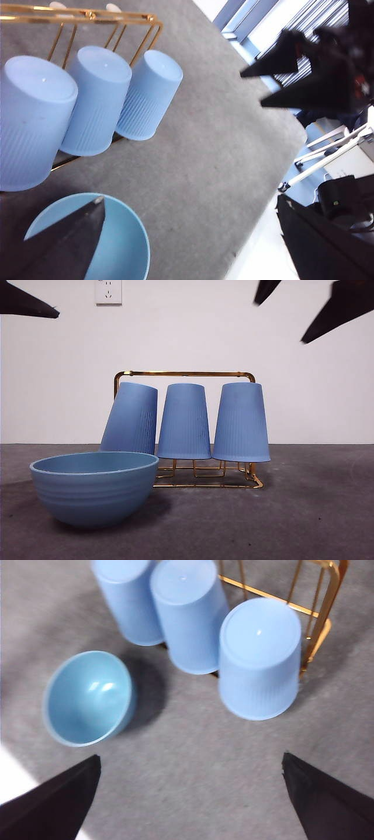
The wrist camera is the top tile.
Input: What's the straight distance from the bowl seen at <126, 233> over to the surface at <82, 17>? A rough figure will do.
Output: They're about 9 in apart.
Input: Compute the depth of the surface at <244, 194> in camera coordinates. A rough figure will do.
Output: Somewhere near 21 in.
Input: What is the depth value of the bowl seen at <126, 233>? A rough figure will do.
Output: About 12 in from the camera.
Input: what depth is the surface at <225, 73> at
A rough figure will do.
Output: 32 in from the camera.
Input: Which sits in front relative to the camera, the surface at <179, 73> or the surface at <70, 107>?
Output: Should be the surface at <70, 107>.
